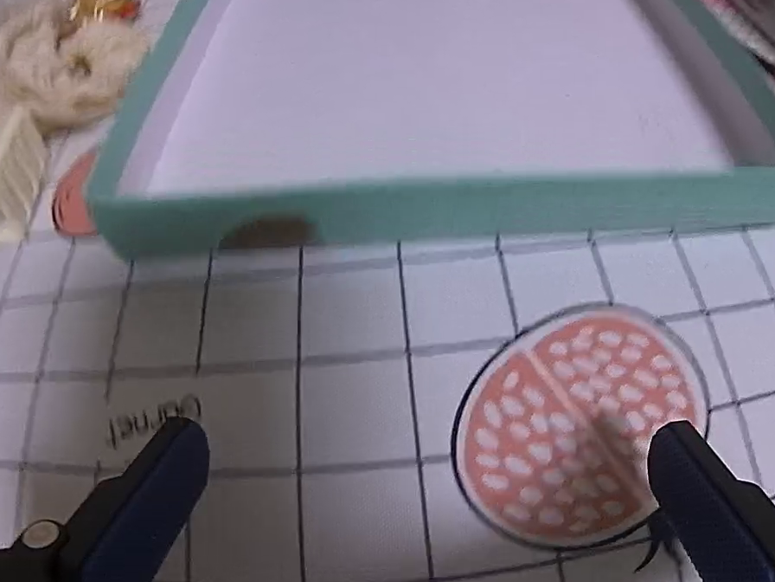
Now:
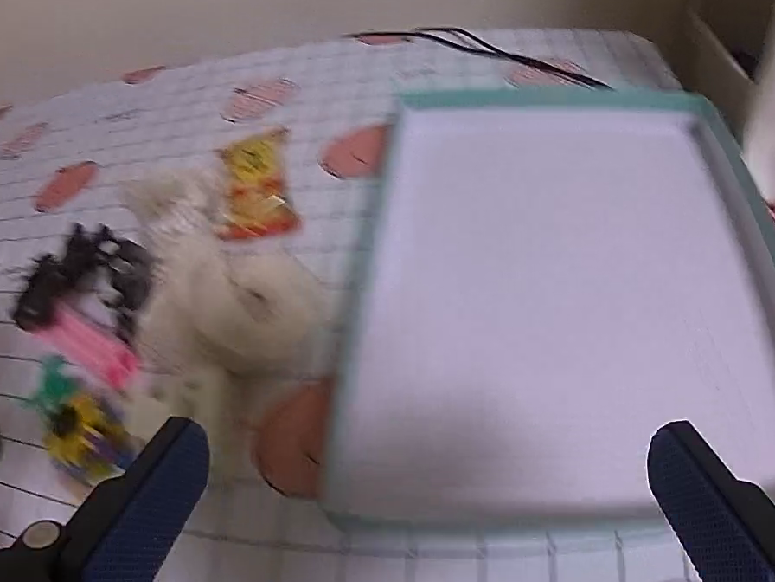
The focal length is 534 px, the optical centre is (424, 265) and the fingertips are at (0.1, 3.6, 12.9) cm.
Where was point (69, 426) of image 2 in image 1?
out of view
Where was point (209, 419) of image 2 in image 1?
out of view
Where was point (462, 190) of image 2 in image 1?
out of view
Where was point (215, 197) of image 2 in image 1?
[62, 6]
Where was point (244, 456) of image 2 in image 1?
[42, 209]
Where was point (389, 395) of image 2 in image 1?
[203, 131]
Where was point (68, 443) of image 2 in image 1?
out of view
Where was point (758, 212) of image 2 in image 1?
out of view
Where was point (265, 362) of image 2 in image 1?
[79, 116]
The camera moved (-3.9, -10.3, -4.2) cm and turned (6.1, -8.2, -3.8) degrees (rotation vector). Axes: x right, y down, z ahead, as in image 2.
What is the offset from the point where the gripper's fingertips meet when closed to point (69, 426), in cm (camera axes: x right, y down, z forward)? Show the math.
In image 1: out of view, so can't triangulate
Estimated depth ≈ 20.3 cm
Right of the camera ≈ -16.8 cm
Down from the camera ≈ 7.6 cm
Offset = (right, down, depth) - fingertips = (-16.8, 7.6, 20.3) - (0.1, 3.6, 12.9) = (-16.9, 4.0, 7.4) cm
If I closed now, would that point be between the fingertips? no
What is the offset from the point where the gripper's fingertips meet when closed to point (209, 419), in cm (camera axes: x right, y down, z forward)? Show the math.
In image 1: out of view, so can't triangulate
Estimated depth ≈ 22.2 cm
Right of the camera ≈ -9.8 cm
Down from the camera ≈ 7.0 cm
Offset = (right, down, depth) - fingertips = (-9.8, 7.0, 22.2) - (0.1, 3.6, 12.9) = (-9.9, 3.4, 9.3) cm
If I closed now, would that point be between the fingertips? no
